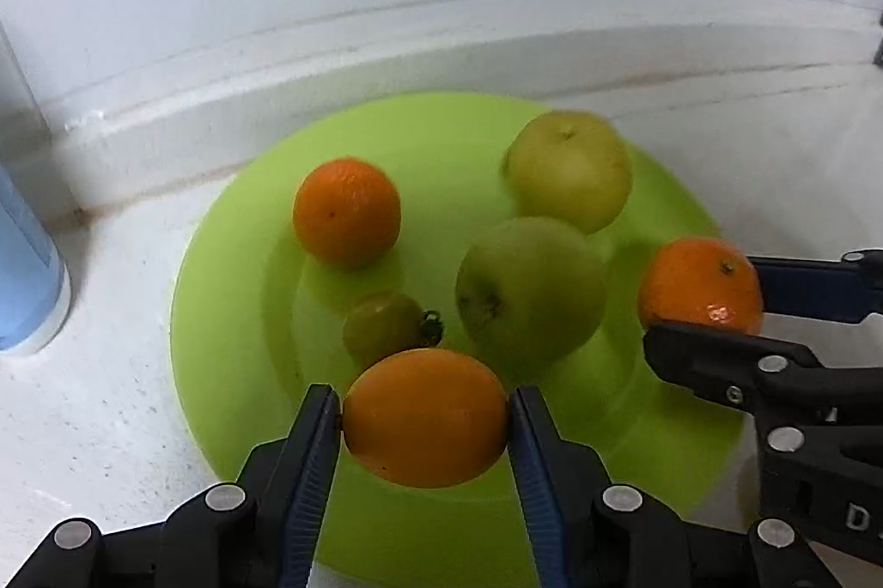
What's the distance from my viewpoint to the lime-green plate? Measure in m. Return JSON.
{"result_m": 0.185}
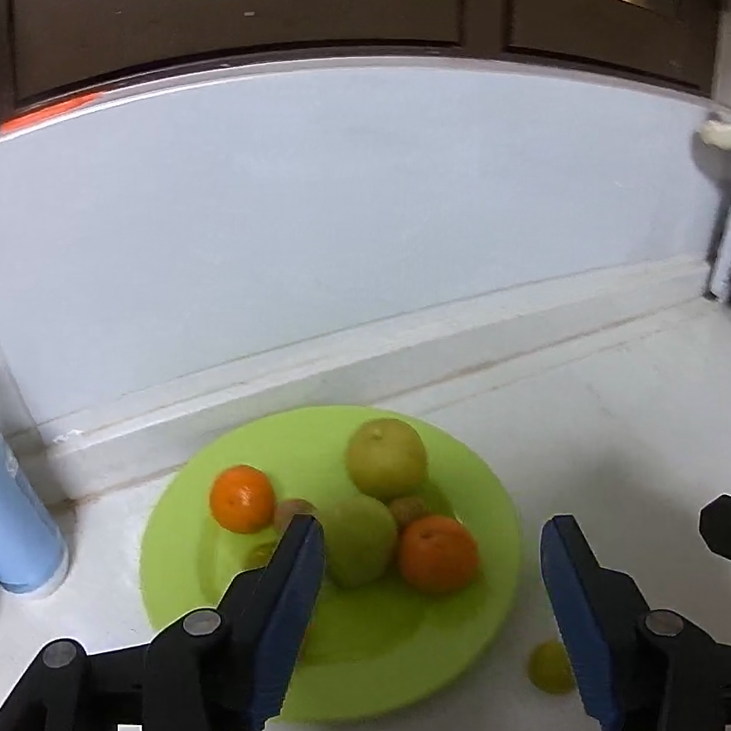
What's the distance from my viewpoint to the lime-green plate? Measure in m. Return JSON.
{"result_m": 0.234}
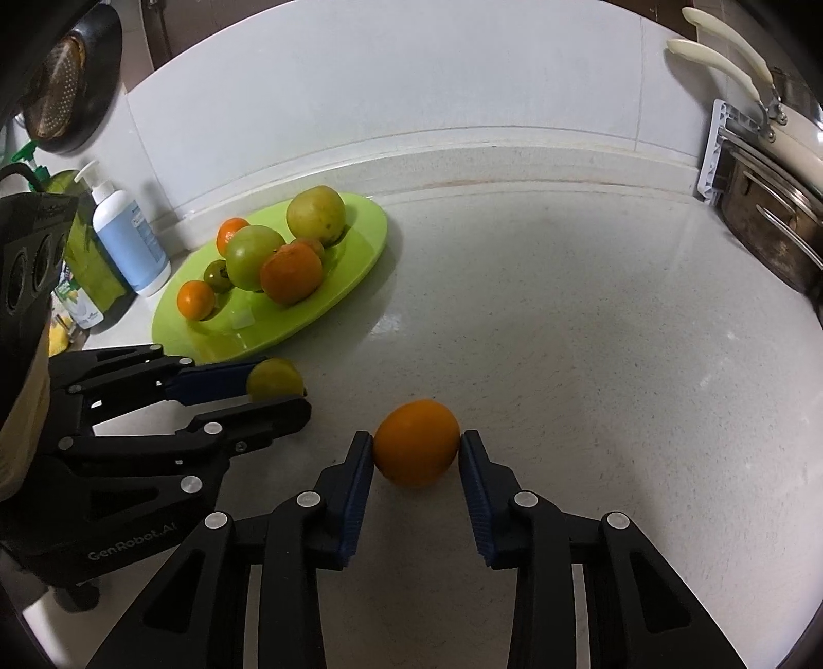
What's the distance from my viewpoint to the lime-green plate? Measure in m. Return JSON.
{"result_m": 0.198}
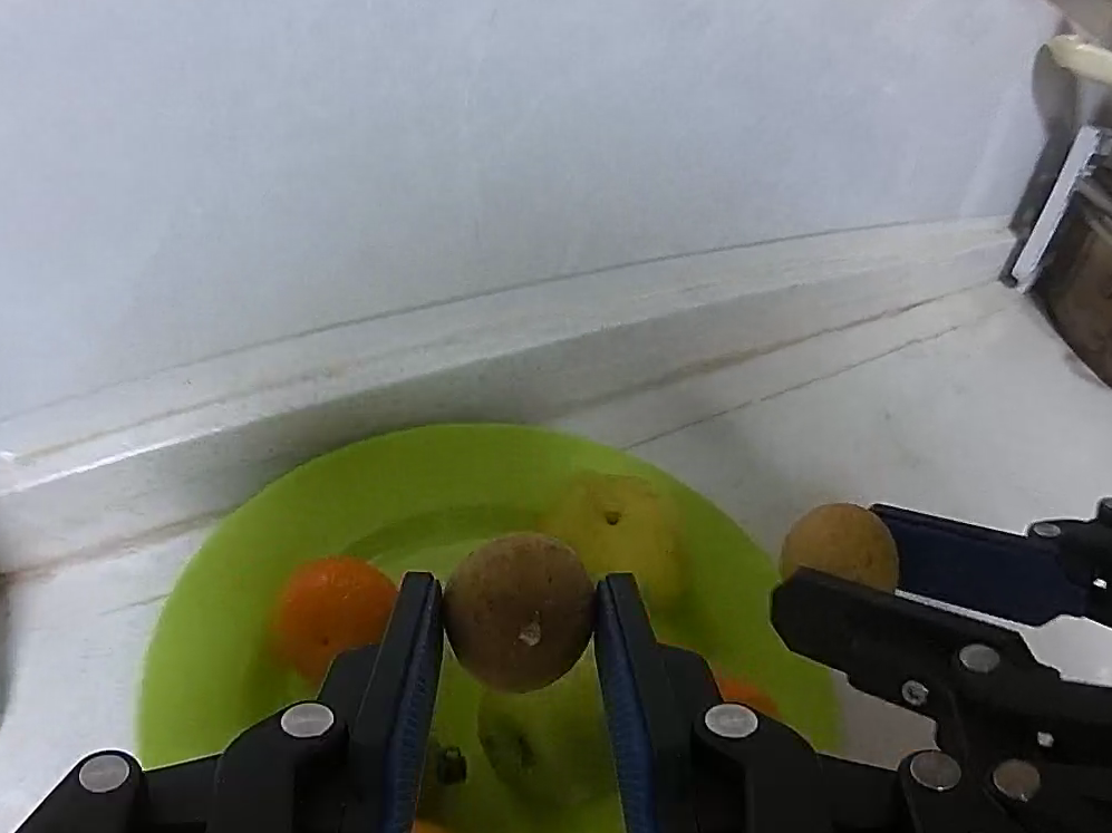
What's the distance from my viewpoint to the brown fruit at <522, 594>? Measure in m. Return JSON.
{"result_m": 0.109}
